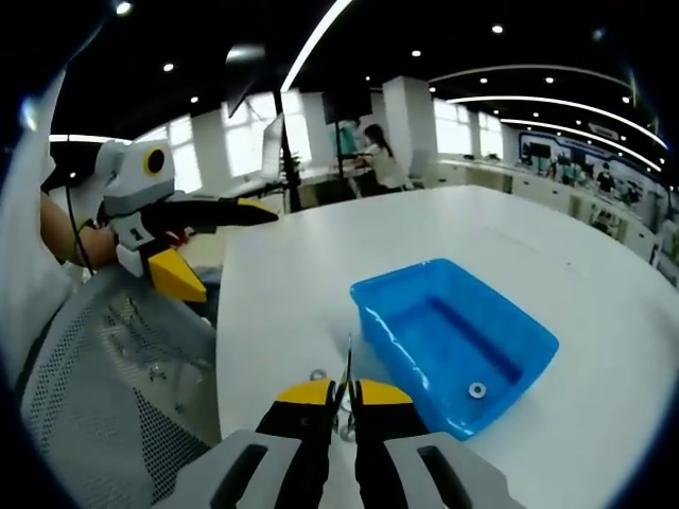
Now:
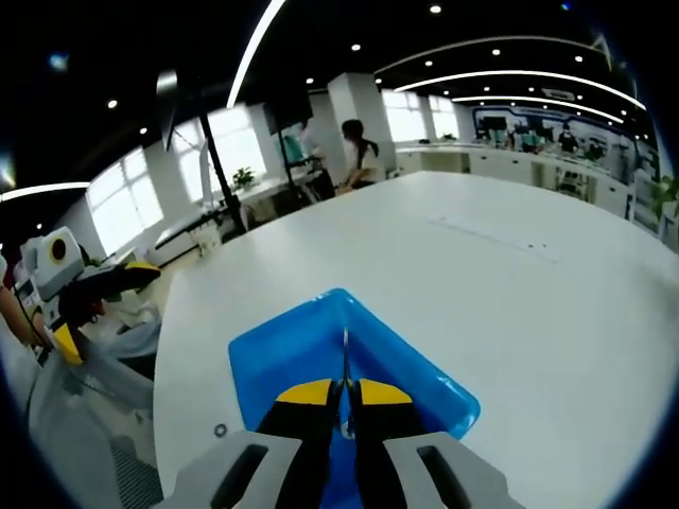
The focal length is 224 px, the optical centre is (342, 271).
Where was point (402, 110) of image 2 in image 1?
[451, 122]
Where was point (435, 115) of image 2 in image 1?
[483, 132]
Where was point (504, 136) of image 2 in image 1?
[547, 164]
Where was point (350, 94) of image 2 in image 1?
[404, 98]
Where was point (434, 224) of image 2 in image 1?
[491, 232]
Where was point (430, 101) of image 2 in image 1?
[479, 117]
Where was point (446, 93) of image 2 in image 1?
[495, 113]
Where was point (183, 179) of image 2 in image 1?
[227, 153]
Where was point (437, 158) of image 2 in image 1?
[481, 176]
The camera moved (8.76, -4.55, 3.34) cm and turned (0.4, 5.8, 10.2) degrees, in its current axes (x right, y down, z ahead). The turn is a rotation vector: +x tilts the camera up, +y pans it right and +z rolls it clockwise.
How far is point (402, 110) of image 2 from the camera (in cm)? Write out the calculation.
Match in image 1: (451, 122)
Lens distortion: too large to triangulate
Depth by eye ~ 437.1 cm
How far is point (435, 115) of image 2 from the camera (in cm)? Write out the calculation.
Match in image 1: (483, 132)
Lens distortion: too large to triangulate
Depth by eye ~ 468.7 cm
